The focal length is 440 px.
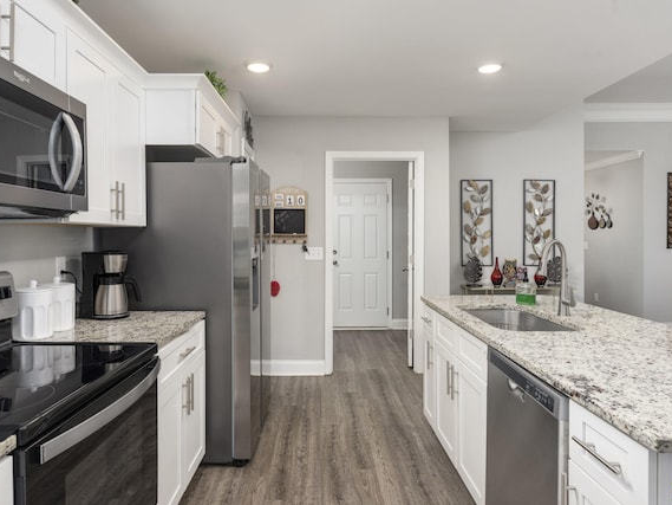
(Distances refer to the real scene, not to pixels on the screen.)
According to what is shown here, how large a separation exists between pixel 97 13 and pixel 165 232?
45.9 inches

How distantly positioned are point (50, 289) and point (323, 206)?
2.73 meters

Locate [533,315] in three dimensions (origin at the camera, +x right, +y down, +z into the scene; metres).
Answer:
(1.07, 0.34, 2.41)

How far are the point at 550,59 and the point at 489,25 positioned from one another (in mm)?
742

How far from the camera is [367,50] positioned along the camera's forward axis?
8.86ft

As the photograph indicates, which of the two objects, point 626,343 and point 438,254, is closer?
point 626,343

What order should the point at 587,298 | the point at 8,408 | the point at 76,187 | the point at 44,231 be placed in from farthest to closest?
the point at 587,298, the point at 44,231, the point at 76,187, the point at 8,408

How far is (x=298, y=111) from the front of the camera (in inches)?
158

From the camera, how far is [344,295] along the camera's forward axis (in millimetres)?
6200

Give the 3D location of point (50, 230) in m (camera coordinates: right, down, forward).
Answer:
(-1.36, -0.11, 2.06)

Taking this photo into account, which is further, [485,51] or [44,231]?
[485,51]

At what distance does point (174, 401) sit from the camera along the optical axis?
1888 millimetres

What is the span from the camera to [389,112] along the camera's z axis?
4.04 metres

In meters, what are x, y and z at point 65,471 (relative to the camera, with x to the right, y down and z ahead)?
(-0.67, 0.54, 1.07)

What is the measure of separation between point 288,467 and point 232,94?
2.68 meters

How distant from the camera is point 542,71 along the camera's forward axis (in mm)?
3104

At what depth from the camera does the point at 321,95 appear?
139 inches

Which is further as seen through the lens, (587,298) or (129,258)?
(587,298)

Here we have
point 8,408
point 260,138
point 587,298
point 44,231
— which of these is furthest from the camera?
point 587,298

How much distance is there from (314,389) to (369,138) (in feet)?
7.74

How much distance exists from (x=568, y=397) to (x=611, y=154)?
5831 mm

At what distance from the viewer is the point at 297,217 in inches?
163

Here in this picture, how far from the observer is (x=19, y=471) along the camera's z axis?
3.04ft
